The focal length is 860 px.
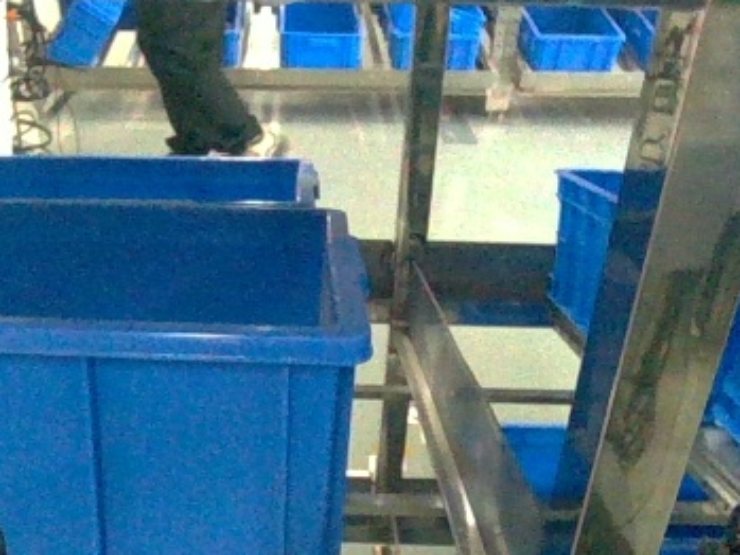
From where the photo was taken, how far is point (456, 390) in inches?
29.81

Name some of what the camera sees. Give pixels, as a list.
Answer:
- shelf post (688, 293)

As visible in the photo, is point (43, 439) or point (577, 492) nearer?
point (577, 492)

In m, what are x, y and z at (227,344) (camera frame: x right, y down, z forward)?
(-0.067, 0.032, 0.401)

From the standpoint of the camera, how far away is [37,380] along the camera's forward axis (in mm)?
409

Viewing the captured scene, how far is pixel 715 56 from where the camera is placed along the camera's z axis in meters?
0.280

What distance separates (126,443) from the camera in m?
0.427

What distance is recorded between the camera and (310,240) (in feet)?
2.400

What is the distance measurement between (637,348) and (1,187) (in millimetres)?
907

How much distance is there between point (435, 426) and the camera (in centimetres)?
81.2

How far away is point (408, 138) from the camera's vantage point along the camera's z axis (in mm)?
1038

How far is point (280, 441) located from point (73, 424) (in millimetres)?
105

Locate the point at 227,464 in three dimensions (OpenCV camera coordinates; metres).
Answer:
(-0.073, 0.097, 0.432)

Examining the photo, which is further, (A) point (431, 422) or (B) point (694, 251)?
(A) point (431, 422)

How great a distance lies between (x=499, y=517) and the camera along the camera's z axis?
1.914ft

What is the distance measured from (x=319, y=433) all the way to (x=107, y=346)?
11.4cm

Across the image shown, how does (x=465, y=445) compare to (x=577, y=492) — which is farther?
(x=465, y=445)

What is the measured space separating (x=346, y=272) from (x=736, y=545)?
0.435 meters
